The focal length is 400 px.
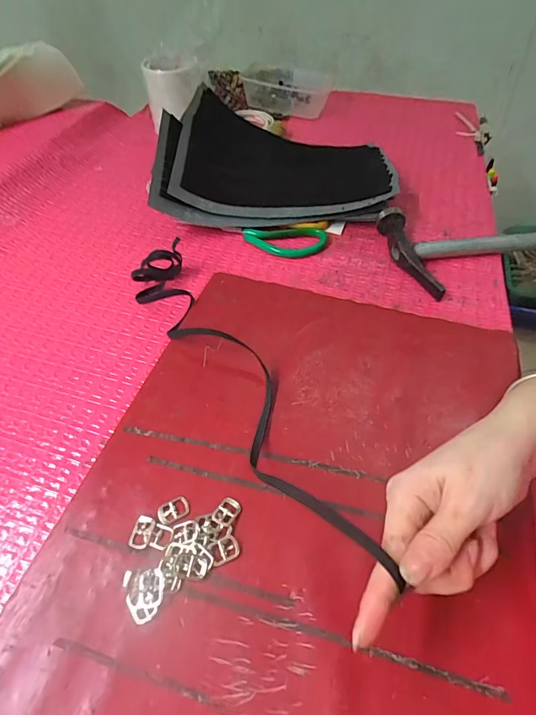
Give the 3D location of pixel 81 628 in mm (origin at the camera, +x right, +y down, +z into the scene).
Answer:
(-109, 158, 232)

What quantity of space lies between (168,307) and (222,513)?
0.237 meters

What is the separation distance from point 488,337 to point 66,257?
18.88 inches

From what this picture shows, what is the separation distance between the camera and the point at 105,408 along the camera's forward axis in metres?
0.349

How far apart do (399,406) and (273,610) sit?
0.573 feet

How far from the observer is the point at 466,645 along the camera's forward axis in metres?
0.227

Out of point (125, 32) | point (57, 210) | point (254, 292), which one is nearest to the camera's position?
point (254, 292)

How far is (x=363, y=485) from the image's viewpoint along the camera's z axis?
11.17 inches

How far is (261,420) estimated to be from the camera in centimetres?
31.8

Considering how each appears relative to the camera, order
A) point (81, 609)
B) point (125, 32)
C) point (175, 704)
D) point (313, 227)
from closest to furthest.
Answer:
point (175, 704)
point (81, 609)
point (313, 227)
point (125, 32)

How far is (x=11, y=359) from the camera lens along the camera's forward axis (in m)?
0.386

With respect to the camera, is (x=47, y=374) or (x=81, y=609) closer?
(x=81, y=609)

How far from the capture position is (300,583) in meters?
0.246

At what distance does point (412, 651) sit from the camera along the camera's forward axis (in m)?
0.226

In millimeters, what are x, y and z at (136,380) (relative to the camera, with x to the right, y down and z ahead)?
(-122, 22, 369)

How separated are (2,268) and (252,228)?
0.304 m

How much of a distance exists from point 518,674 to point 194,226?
50.7cm

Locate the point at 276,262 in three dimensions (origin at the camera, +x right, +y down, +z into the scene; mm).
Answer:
(10, -112, 470)

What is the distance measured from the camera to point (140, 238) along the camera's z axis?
51.0 cm

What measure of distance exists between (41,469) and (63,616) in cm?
11.6

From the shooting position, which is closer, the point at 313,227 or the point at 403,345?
the point at 403,345

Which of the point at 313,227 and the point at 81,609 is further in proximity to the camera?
the point at 313,227

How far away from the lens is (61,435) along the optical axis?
333 millimetres
